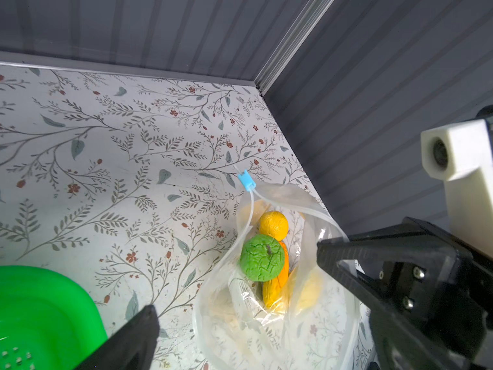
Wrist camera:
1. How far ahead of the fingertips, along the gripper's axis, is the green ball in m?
0.189
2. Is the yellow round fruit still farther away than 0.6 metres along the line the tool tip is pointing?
No
